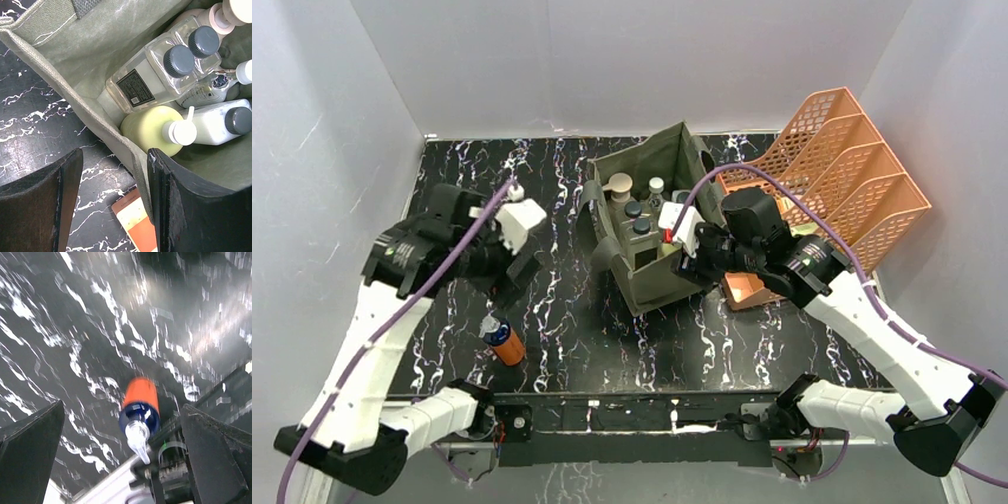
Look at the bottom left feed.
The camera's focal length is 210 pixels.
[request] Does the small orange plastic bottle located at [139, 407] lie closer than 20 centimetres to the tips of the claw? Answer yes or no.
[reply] yes
